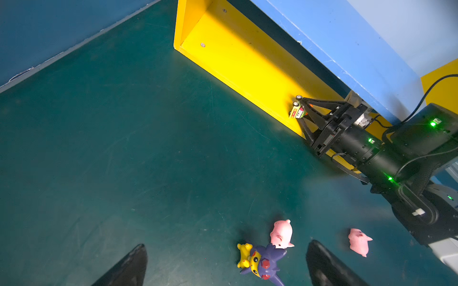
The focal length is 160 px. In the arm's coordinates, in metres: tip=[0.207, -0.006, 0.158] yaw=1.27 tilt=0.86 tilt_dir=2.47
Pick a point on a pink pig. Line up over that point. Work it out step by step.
Pink pig: pixel (281, 234)
Where the gripper would land: (182, 230)
Offset right in the picture ~ 0.152 m
Offset up in the picture ~ -0.010 m
Picture right, in the arm's axes = (cos(yaw), sin(yaw)) = (cos(1.27), sin(1.27)) = (0.296, 0.955)
Picture up, in the arm's axes = (-sin(yaw), cos(yaw)) = (-0.955, 0.296)
Move = offset right * picture right + offset up * picture up = 0.152 * (0.296, 0.955) + (-0.010) * (-0.955, 0.296) = (0.055, 0.142) m
Target = tip + move = (0.207, -0.006) + (0.055, 0.142) = (0.262, 0.136) m
Distance to move = sqrt(0.055**2 + 0.142**2) = 0.152 m
Lined up before moving (within 0.02 m)? 0.152 >= 0.02, so no
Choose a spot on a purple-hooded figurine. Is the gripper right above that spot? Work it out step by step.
Purple-hooded figurine: pixel (260, 262)
Where the gripper would land: (182, 230)
Offset right in the picture ~ 0.093 m
Offset up in the picture ~ -0.035 m
Picture right, in the arm's axes = (cos(yaw), sin(yaw)) = (cos(1.27), sin(1.27)) = (0.296, 0.955)
Picture up, in the arm's axes = (-sin(yaw), cos(yaw)) = (-0.955, 0.296)
Move = offset right * picture right + offset up * picture up = 0.093 * (0.296, 0.955) + (-0.035) * (-0.955, 0.296) = (0.061, 0.078) m
Target = tip + move = (0.207, -0.006) + (0.061, 0.078) = (0.268, 0.072) m
Distance to move = sqrt(0.061**2 + 0.078**2) = 0.099 m
Lined up (within 0.02 m)? 0.099 >= 0.02, so no
